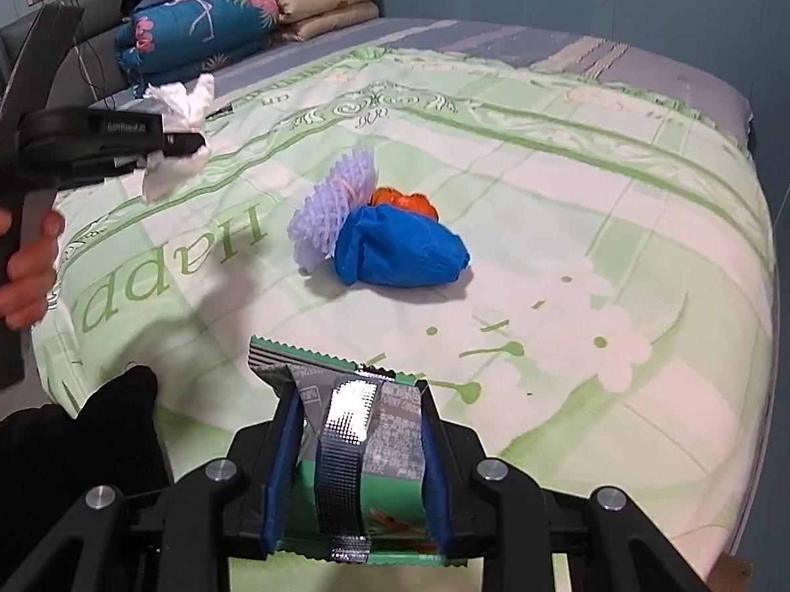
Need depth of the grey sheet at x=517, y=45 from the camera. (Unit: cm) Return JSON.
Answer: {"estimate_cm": 104.6}
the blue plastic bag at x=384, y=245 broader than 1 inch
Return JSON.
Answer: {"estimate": true}
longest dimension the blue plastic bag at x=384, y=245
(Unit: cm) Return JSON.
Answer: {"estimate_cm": 9.6}
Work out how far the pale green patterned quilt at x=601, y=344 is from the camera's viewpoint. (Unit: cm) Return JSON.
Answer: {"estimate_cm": 22.5}
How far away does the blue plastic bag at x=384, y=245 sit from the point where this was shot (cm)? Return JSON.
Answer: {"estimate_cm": 28.5}
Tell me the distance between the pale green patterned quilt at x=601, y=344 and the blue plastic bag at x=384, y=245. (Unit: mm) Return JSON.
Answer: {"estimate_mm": 164}
